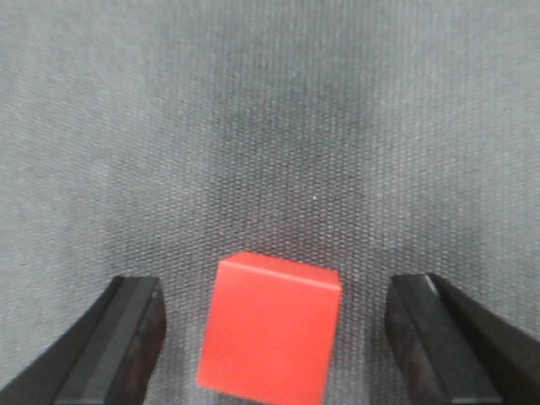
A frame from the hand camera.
<question>At what distance from the camera does pixel (78, 212) appear?</question>
<answer>0.157 m.</answer>
<question>What's the distance to pixel (526, 63) from the camera position?</question>
<answer>0.144 m.</answer>
<question>Pixel (280, 291) or pixel (349, 319): which one is farther away from the camera?</question>
<answer>Pixel (349, 319).</answer>
<question>How far is pixel (526, 63) to pixel (280, 291)?</question>
<answer>0.115 m.</answer>
<question>Please compute the straight-line distance between pixel (335, 84) and pixel (78, 212).</question>
<answer>0.106 m.</answer>
<question>How far is pixel (485, 288) from me, looking through this camera?</question>
<answer>0.139 m.</answer>
<question>How far back from the lens is pixel (335, 84)?</question>
<answer>0.151 m.</answer>
<question>Checking: how far is pixel (433, 251) from my camera right now?</question>
<answer>0.142 m.</answer>
